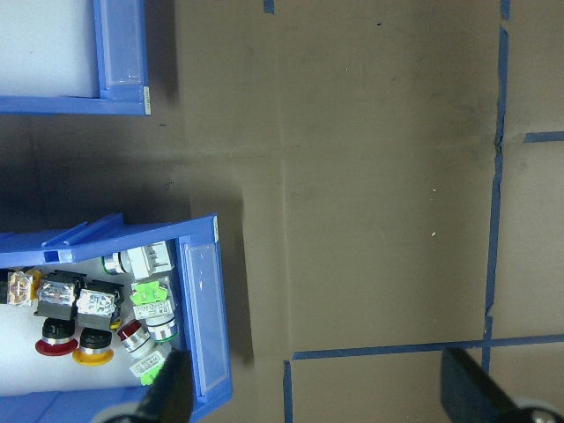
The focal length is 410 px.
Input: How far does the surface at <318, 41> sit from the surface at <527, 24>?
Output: Roughly 21.5 centimetres.
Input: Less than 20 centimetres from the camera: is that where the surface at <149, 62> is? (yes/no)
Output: No.
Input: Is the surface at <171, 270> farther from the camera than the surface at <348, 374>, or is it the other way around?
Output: The surface at <348, 374> is the more distant one.
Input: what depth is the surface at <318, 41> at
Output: Roughly 40.9 centimetres.
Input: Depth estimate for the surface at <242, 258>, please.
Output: 45.0 centimetres, roughly.
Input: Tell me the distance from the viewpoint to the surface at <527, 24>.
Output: 41.3 centimetres or so.
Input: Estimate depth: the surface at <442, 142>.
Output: About 43.3 centimetres.
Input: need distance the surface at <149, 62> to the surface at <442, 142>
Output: It's about 31.4 centimetres.
